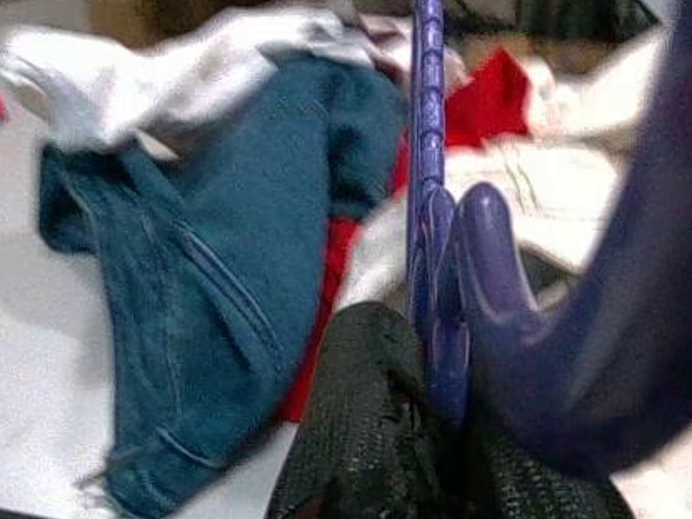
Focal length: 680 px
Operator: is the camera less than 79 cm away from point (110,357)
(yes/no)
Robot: Yes
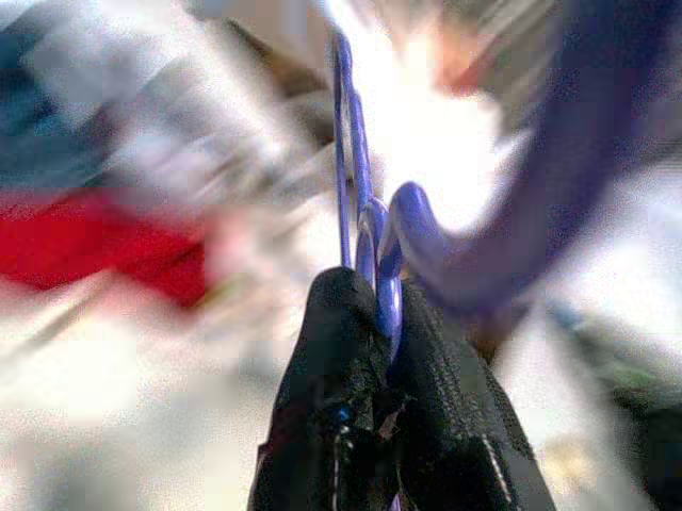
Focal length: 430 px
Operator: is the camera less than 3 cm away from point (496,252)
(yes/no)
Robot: No
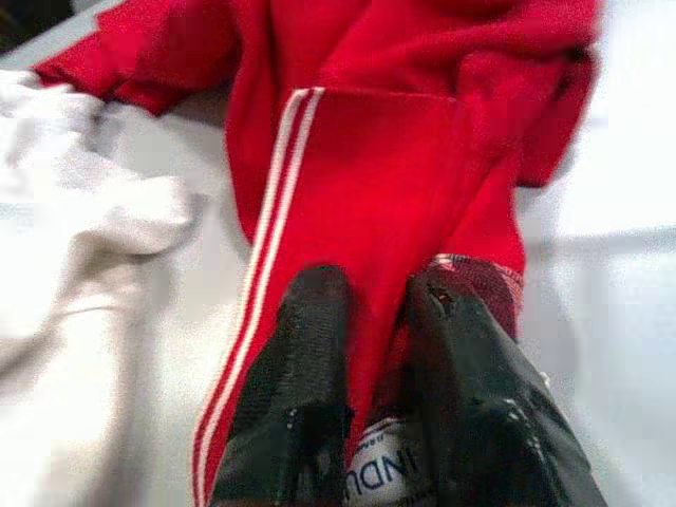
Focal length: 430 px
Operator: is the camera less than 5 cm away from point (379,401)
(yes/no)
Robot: No
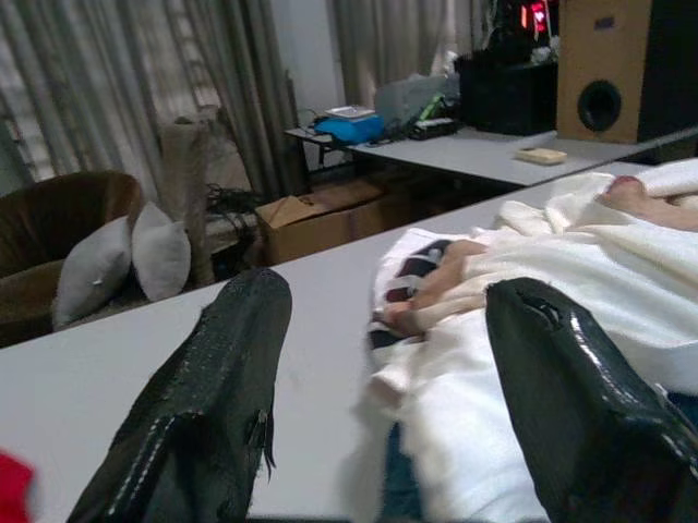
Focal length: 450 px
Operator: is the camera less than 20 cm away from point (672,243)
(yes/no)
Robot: No
